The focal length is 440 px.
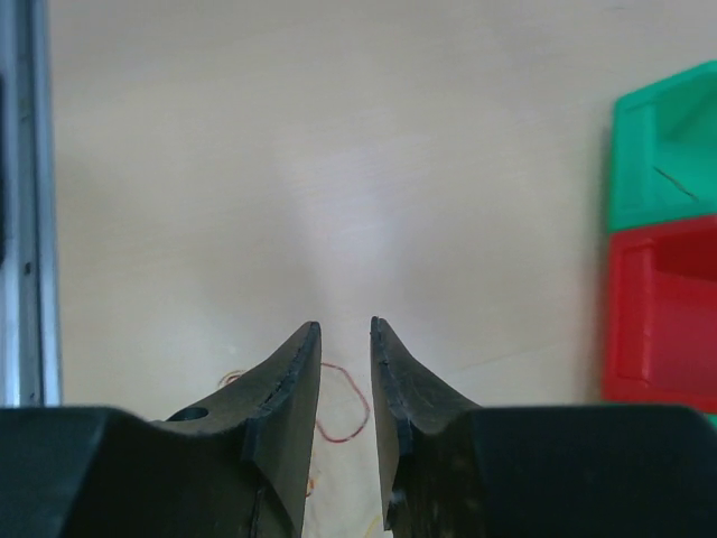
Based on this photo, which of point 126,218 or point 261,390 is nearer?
point 261,390

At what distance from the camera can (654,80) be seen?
15.54 inches

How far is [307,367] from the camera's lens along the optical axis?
121mm

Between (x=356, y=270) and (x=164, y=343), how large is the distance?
15.4cm

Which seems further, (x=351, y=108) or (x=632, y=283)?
(x=351, y=108)

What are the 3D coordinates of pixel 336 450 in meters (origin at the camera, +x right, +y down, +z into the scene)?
(-0.016, 0.121, 0.302)

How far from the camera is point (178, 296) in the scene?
339 mm

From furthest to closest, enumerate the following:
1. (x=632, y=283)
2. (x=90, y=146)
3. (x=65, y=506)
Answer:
(x=90, y=146)
(x=632, y=283)
(x=65, y=506)

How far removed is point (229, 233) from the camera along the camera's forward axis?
13.97 inches

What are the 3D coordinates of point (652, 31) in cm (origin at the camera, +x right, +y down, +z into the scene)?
(27.6, -22.7, 41.3)

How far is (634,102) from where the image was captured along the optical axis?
1.112ft

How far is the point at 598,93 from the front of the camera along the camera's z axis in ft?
1.28

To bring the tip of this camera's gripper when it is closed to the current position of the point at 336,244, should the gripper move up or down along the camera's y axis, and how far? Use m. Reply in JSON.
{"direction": "up", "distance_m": 0.041}

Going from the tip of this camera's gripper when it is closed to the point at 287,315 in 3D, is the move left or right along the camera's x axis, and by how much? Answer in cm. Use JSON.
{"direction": "left", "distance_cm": 5.0}

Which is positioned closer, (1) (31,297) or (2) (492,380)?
(2) (492,380)

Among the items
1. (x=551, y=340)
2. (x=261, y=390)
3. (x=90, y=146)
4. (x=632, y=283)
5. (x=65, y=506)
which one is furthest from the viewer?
(x=90, y=146)

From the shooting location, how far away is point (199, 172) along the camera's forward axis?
1.227 ft

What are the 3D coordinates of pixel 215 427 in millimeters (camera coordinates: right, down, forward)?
(-21, 22, 63)

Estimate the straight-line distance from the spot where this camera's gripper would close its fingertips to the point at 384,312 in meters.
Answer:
0.18

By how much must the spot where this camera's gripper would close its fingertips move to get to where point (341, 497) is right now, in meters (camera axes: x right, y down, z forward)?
(-0.008, 0.130, 0.143)

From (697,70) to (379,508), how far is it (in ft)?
1.23

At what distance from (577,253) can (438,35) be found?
0.24 m

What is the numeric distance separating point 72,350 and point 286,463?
1.022ft

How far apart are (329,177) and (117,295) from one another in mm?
192

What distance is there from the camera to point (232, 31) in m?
0.42

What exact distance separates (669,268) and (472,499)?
359 mm

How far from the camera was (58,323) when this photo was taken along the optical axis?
334 millimetres
